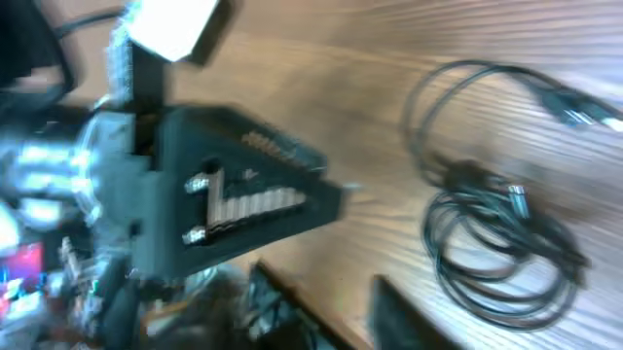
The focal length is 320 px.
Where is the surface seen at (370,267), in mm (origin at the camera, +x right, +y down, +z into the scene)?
(75, 116, 386)

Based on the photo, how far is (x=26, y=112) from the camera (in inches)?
5.76

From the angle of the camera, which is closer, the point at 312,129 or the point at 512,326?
the point at 512,326

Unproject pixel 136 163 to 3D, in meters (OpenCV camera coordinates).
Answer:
(-0.069, -0.004, 0.126)

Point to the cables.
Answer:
(492,238)

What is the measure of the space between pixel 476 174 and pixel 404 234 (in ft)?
0.334

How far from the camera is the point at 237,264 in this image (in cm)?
61.4

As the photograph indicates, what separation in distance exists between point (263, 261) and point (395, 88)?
14.35 inches

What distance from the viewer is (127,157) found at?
0.125m

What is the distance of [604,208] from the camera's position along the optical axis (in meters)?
0.230

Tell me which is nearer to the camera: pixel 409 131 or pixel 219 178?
pixel 219 178

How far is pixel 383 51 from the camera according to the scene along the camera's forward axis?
0.350 meters

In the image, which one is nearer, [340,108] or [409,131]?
[409,131]

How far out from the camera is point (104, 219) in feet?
0.426

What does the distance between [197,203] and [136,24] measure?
0.084m

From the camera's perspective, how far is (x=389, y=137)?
0.353 m

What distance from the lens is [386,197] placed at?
1.188 ft

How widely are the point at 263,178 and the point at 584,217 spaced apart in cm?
25.3
